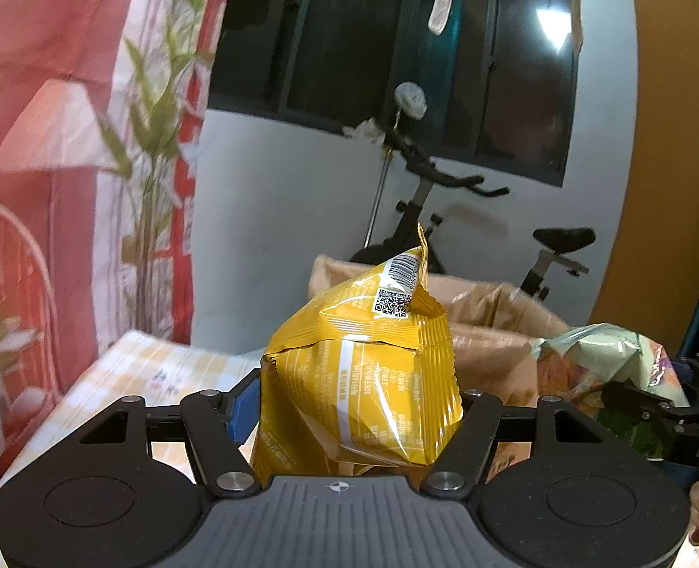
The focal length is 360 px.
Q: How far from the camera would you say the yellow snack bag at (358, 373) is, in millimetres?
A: 111 millimetres
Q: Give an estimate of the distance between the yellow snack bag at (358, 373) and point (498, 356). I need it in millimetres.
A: 239 millimetres
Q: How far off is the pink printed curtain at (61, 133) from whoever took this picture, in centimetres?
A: 32.1 centimetres
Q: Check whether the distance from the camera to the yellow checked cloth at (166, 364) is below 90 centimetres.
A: yes
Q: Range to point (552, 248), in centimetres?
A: 109.3 centimetres
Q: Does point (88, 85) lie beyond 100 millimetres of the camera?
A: yes
